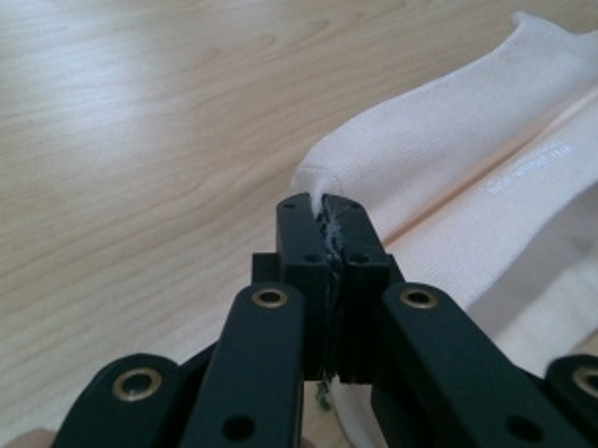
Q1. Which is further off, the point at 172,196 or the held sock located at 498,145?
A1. the point at 172,196

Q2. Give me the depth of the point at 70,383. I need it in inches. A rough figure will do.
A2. 5 in

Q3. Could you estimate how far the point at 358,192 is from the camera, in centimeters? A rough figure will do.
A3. 12 cm

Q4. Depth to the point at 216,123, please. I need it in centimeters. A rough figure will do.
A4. 22 cm

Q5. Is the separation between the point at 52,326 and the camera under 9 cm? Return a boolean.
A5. false

